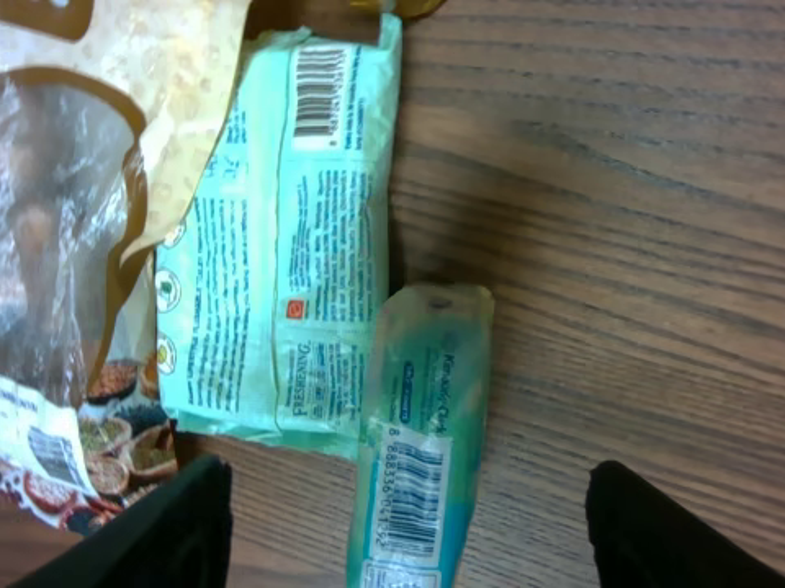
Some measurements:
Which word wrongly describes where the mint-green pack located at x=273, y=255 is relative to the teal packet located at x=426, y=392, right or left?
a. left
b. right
b
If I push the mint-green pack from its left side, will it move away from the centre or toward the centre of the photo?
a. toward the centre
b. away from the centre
a
